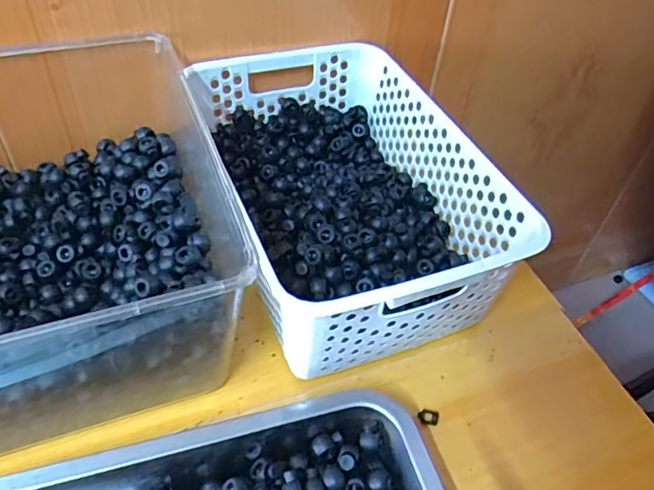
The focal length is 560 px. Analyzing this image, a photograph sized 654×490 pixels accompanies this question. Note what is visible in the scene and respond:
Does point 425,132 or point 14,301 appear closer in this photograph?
point 14,301

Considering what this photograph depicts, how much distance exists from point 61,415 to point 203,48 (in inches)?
13.10

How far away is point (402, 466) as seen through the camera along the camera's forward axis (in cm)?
35.5

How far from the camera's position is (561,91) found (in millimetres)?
707

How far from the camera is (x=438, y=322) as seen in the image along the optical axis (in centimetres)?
42.6

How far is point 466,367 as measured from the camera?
17.75 inches

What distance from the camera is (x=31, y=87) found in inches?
19.12

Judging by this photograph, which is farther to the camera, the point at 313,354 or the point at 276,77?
the point at 276,77

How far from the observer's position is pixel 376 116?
58.3cm

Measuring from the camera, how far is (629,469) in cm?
40.1

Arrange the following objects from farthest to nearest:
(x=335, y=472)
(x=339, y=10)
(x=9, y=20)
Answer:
(x=339, y=10), (x=9, y=20), (x=335, y=472)

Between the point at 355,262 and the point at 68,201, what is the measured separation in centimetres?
24.3

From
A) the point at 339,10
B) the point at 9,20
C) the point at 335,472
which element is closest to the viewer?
the point at 335,472

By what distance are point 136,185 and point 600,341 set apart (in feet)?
3.652

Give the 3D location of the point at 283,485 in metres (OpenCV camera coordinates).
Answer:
(-0.027, 0.149, 0.350)

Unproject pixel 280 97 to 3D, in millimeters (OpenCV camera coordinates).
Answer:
(-47, -148, 568)

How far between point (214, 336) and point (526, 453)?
238 millimetres

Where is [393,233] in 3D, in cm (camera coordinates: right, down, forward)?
(5.5, -1.0, 46.6)

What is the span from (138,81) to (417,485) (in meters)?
0.405

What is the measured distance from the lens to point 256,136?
1.821 feet

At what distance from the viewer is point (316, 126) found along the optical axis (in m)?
0.572

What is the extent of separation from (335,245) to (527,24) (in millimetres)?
357

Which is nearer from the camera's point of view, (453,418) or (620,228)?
(453,418)
